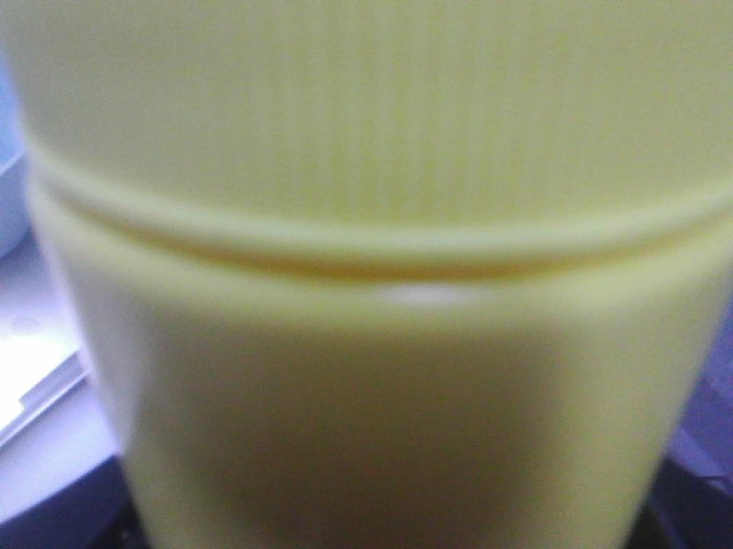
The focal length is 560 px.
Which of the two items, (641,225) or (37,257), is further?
(641,225)

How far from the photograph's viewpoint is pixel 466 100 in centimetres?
20.4

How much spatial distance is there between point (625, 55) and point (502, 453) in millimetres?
191

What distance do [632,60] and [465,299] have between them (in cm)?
16.1

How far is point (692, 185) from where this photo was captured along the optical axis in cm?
29.0

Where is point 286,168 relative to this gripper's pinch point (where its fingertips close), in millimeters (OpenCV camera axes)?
(-19, -52, 5)

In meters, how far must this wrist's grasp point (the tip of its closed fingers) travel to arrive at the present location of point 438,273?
0.033

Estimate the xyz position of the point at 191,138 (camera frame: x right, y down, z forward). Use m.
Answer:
(-0.036, -0.026, 0.119)

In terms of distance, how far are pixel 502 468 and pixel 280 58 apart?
0.268 ft

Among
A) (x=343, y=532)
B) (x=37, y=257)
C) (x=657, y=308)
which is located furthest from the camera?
(x=657, y=308)

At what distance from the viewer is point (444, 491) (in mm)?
79

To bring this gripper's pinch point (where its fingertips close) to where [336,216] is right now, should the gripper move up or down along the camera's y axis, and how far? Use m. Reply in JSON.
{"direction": "up", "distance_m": 0.042}

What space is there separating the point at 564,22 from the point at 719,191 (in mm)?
66

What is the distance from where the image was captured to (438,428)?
0.068 meters

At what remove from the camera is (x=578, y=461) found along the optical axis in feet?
0.209

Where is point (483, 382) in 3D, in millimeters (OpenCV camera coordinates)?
(17, 17, 78)

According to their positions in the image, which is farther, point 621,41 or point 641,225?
point 641,225

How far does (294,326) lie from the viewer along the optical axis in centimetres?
7.8

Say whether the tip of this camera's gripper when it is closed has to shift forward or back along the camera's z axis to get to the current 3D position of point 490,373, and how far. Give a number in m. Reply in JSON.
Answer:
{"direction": "back", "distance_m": 0.037}

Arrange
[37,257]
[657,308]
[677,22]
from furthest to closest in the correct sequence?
[657,308], [37,257], [677,22]

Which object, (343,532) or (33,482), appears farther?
(33,482)

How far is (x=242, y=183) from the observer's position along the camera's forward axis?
0.130 metres

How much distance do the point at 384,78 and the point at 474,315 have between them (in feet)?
0.177

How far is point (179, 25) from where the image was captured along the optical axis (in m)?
0.110

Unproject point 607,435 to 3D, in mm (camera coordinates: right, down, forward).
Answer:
(34, 24, 80)

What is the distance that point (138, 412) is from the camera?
66mm

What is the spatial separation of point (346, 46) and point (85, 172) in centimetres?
15.6
